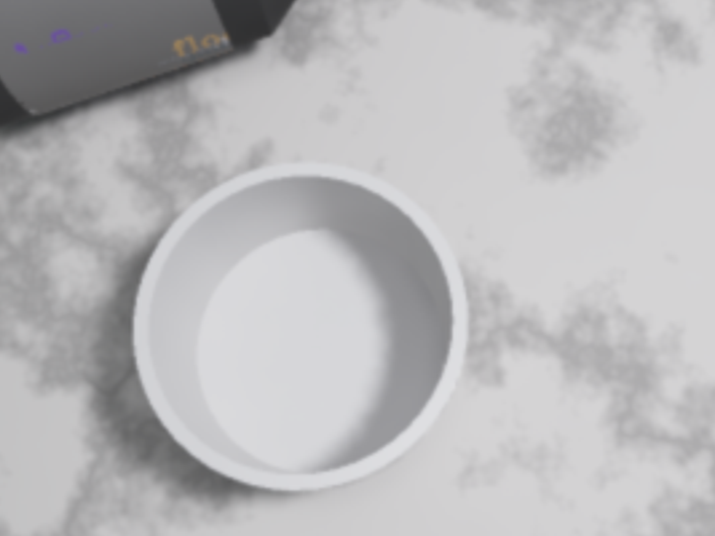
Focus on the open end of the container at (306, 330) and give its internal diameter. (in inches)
3.6
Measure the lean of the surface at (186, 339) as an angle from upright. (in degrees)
6
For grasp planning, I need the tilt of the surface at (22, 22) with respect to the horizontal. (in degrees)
42
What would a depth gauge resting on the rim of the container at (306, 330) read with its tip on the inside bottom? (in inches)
1.8
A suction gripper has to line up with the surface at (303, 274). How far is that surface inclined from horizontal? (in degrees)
0
